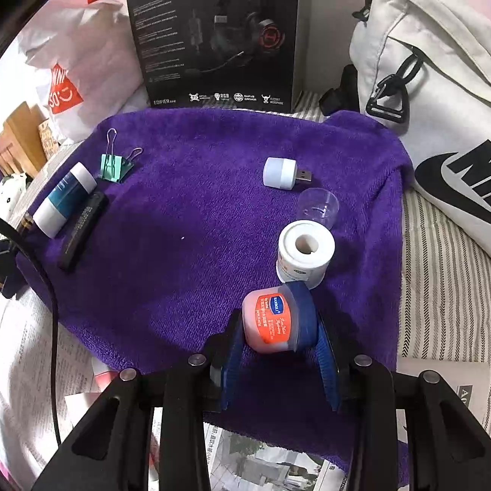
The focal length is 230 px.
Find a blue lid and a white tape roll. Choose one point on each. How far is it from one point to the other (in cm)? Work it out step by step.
Blue lid: pixel (308, 316), depth: about 10.5 cm
White tape roll: pixel (305, 246), depth: about 12.1 cm
Difference in the image plane: about 3.3 cm
Depth difference = 12.1 - 10.5 = 1.6 cm
Straight-line distance = sqrt(difference in the image plane^2 + depth difference^2) = sqrt(3.3^2 + 1.6^2) = 3.7 cm
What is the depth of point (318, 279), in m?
0.126
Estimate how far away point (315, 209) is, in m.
0.162
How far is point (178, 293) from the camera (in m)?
0.132
